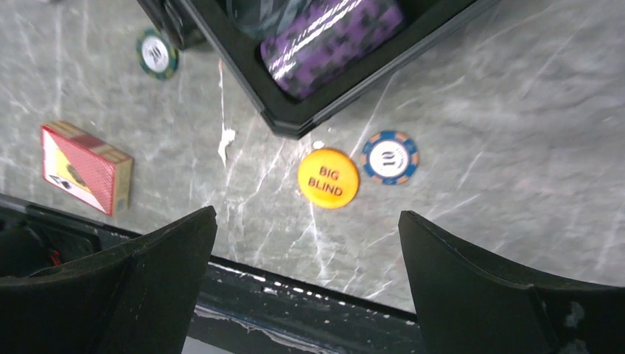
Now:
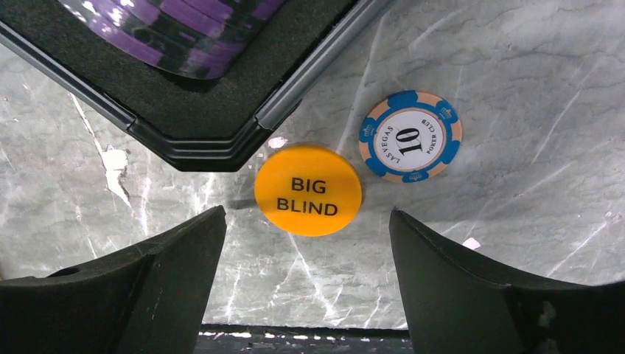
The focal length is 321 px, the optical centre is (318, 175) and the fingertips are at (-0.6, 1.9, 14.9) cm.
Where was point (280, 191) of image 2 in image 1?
[312, 173]
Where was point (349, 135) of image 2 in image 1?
[357, 149]
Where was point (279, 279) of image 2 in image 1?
[296, 237]
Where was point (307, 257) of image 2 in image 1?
[318, 223]
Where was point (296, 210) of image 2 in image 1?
[318, 187]
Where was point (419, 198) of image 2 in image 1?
[391, 197]
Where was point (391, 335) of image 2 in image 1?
[361, 304]
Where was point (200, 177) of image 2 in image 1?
[270, 156]
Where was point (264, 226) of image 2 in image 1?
[297, 195]
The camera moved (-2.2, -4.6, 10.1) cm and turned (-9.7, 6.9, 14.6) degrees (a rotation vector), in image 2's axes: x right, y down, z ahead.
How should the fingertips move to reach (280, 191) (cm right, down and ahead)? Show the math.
In image 1: (312, 173)
Lens distortion: small
With the camera's turn undone = (312, 173) rotated by (9.7, -6.9, -14.6) degrees = (266, 125)
Shift in y = 125 − 191 = -66 px
Pixels from centre = 125 − 175 = -50 px
Depth = (focal length × move down − pixels from centre × move ahead) / shift = (321 × (-4.6) − (-50) × 10.1) / (-66) = (-1476.6 − (-505)) / (-66) = -971.6 / (-66) = 14.7 cm
Right of the camera = (x − centre x) × depth / focal length = (280 − 318) × 14.7 / 321 = -1.7 cm
Down from the camera = (y − centre y) × depth / focal length = (191 − 175) × 14.7 / 321 = 0.7 cm
From the fingertips = (right, down, depth) − fingertips = (-1.7, 0.7, 14.7) − (-0.6, 1.9, 14.9) = (-1.1, -1.2, -0.2) cm
If I closed now, would that point be between the fingertips? maybe
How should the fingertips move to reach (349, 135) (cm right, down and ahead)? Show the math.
In image 1: (357, 149)
Lens distortion: small
With the camera's turn undone = (357, 149) rotated by (9.7, -6.9, -14.6) degrees = (304, 89)
Shift in y = 89 − 135 = -46 px
Pixels from centre = 89 − 175 = -86 px
Depth = (focal length × move down − pixels from centre × move ahead) / shift = (321 × (-4.6) − (-86) × 10.1) / (-46) = (-1476.6 − (-868.6)) / (-46) = -608 / (-46) = 13.2 cm
Right of the camera = (x − centre x) × depth / focal length = (349 − 318) × 13.2 / 321 = 1.3 cm
Down from the camera = (y − centre y) × depth / focal length = (135 − 175) × 13.2 / 321 = -1.6 cm
From the fingertips = (right, down, depth) − fingertips = (1.3, -1.6, 13.2) − (-0.6, 1.9, 14.9) = (1.9, -3.5, -1.7) cm
If I closed now, would that point be between the fingertips? no
